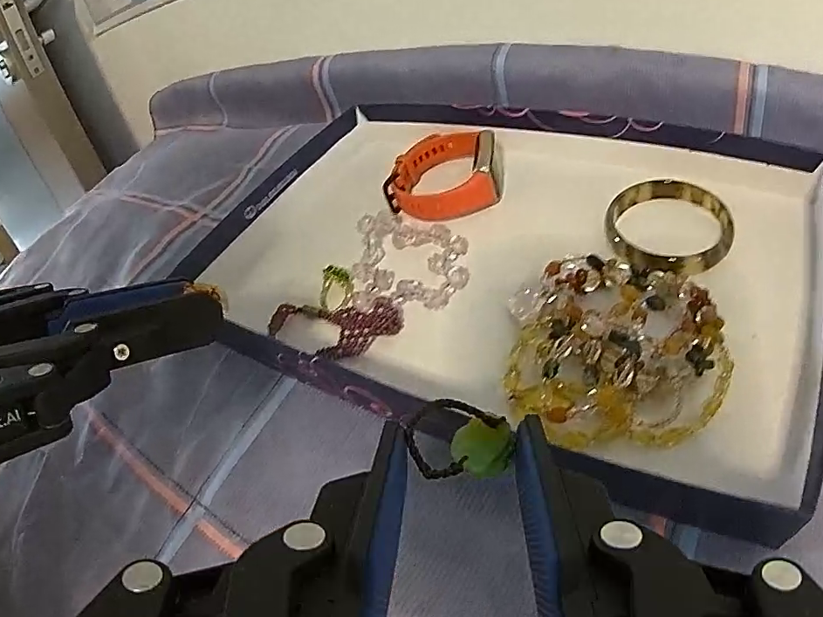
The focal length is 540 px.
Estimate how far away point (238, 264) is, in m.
0.281
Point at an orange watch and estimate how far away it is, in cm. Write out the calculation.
Location: (433, 151)
Edge pixels: (386, 181), (502, 172)
Apparent size = √((502 − 386)² + (181 − 172)²) = 116 px
Real size ≈ 6.4 cm
Depth = focal length × real size ÷ apparent size = 540 × 6.4 ÷ 116 = 29.8 cm
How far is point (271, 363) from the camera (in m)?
0.229
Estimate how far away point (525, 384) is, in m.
0.198
